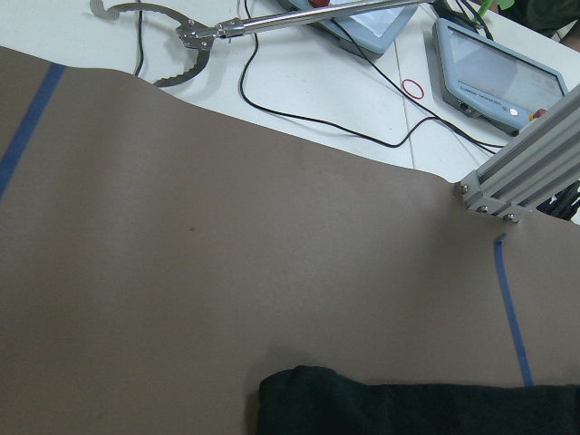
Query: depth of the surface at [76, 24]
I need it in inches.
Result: 19.3 in
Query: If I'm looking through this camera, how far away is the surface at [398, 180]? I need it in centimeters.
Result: 39.4 cm
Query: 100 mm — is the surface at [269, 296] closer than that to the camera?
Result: no
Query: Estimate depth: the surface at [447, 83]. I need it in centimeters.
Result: 68.8 cm
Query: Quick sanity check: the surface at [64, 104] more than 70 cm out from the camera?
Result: no
